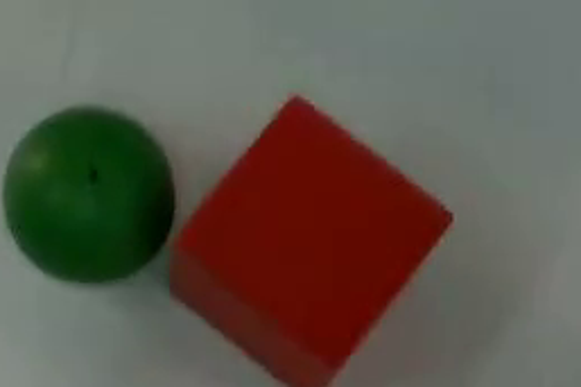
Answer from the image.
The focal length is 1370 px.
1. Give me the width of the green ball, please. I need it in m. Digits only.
0.043
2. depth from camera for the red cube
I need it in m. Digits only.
0.325
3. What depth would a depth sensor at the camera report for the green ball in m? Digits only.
0.333
